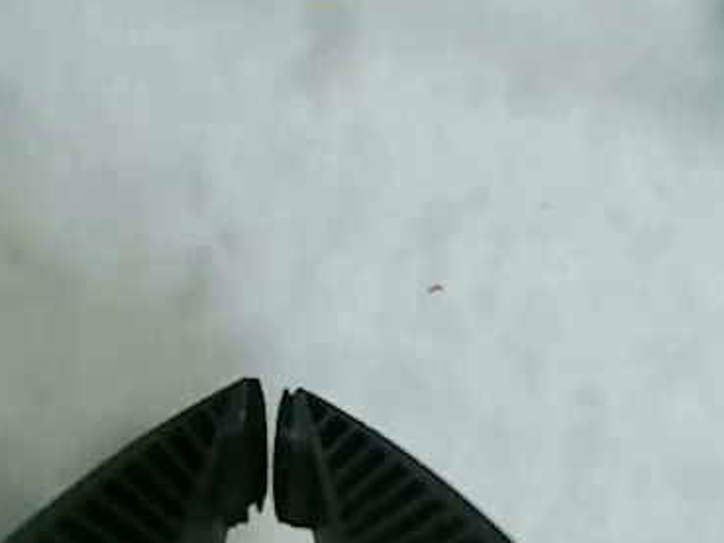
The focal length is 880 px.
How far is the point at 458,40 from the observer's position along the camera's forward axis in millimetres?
194

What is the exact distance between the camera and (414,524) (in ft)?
0.338

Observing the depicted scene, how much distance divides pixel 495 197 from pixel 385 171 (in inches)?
0.96

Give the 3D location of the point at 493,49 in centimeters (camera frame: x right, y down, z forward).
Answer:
(2.8, -4.8, 19.6)

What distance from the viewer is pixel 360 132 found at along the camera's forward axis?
0.185 m

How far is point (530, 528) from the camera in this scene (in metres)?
0.177

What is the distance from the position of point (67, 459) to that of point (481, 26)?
0.124m

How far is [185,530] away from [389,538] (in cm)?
2.4

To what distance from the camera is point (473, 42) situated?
0.195m

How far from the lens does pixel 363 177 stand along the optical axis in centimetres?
18.3

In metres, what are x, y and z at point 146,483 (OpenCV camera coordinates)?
(-0.027, 0.027, 0.110)

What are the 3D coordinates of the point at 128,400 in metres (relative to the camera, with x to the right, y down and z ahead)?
(-0.043, 0.024, 0.161)

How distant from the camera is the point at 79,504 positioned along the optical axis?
10.3 cm

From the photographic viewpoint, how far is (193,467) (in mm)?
116

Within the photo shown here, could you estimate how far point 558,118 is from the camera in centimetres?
19.6
